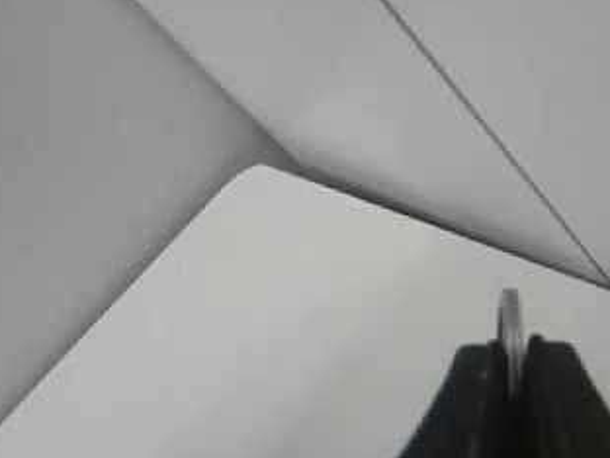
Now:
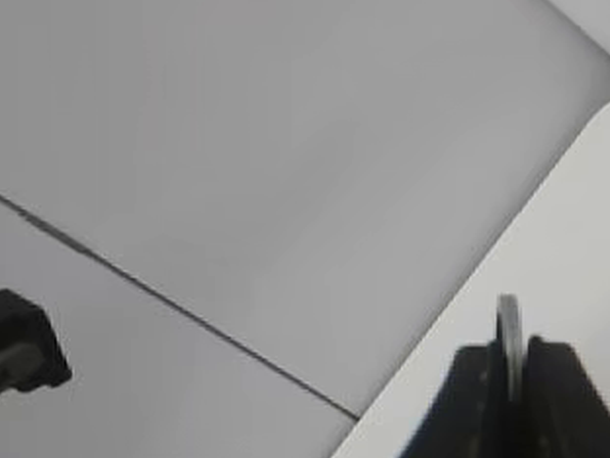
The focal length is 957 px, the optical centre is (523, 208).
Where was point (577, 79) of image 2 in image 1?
[214, 138]
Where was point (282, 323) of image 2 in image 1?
out of view
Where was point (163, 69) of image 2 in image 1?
out of view
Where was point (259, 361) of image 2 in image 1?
out of view
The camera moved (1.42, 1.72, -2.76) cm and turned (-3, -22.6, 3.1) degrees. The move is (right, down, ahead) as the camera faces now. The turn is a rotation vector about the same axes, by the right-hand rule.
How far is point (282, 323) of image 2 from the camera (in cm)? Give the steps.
Match in image 1: out of view, so can't triangulate
Estimated depth ≈ 74.8 cm
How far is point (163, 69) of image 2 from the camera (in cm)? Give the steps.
Match in image 1: out of view, so can't triangulate
Estimated depth ≈ 68.7 cm
